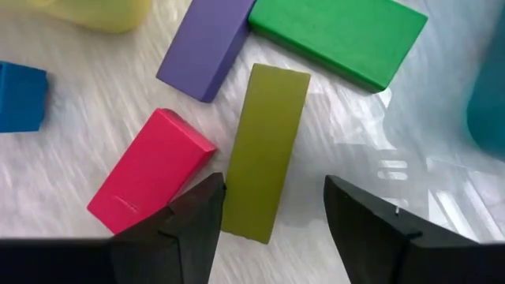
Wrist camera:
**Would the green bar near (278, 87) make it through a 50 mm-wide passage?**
yes

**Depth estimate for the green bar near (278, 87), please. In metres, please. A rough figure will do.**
0.10 m

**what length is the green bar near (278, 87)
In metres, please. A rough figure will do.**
0.07 m

